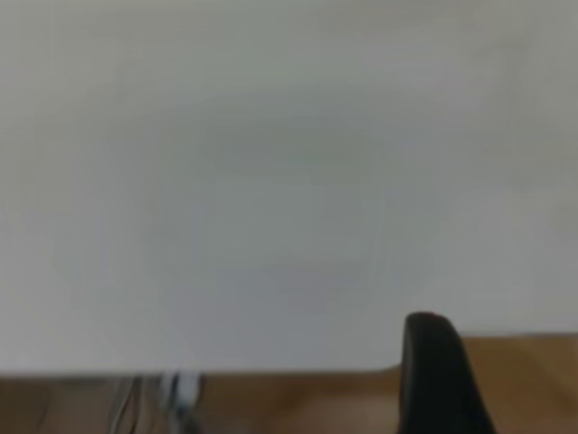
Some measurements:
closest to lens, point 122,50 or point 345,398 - Point 122,50
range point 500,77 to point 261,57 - 18.5cm
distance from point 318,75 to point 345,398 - 75.5cm
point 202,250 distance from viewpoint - 50.5cm
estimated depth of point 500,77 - 53.0cm
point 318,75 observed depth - 54.0cm
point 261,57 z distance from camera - 54.7cm
